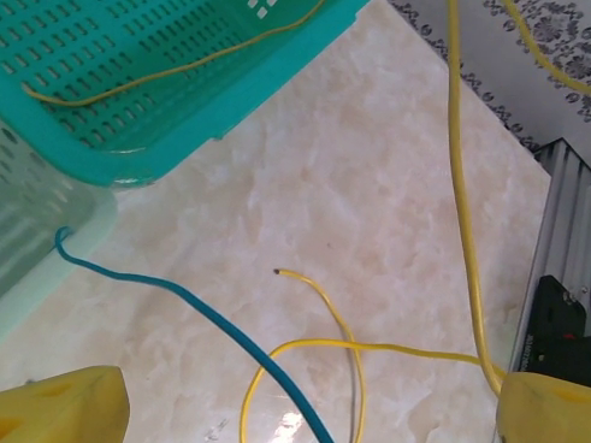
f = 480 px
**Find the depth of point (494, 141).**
About 51.8 centimetres from the camera.

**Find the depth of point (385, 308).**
About 36.8 centimetres from the camera.

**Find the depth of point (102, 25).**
About 31.5 centimetres from the camera.

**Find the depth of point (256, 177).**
About 34.5 centimetres from the camera.

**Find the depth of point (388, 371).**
About 35.1 centimetres from the camera.

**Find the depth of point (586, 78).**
About 53.2 centimetres from the camera.

